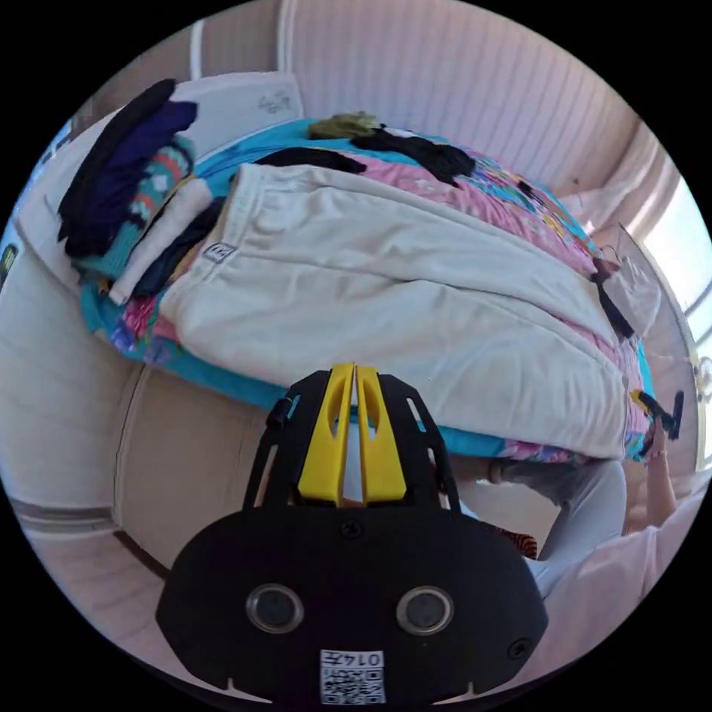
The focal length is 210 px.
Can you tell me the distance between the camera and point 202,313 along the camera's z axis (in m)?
0.30

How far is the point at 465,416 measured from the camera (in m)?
0.33

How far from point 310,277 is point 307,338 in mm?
114

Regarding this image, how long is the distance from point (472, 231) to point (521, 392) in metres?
0.42

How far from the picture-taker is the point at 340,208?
43.5 centimetres

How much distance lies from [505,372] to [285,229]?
51.8 centimetres

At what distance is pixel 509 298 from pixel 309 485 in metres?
0.53

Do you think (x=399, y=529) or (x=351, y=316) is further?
(x=351, y=316)

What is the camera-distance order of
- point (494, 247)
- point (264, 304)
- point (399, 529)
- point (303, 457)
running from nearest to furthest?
1. point (399, 529)
2. point (303, 457)
3. point (264, 304)
4. point (494, 247)

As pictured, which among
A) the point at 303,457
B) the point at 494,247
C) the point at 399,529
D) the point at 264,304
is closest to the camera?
the point at 399,529

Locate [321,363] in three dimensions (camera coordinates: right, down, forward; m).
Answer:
(-0.052, 0.011, 0.315)

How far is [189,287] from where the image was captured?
311 millimetres

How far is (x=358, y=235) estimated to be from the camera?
0.41m

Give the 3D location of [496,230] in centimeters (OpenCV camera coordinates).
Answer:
(38.9, -35.5, 45.6)

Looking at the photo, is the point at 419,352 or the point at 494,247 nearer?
the point at 419,352

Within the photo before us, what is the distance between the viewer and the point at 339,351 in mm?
324

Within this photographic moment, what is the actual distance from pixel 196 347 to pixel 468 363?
1.512ft

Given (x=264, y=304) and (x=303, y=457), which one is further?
(x=264, y=304)

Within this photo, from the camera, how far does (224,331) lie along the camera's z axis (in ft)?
1.00

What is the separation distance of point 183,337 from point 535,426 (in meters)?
0.68

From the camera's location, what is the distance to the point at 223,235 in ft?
1.16

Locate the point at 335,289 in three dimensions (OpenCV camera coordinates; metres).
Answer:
(-0.035, -0.113, 0.353)

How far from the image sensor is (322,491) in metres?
0.06
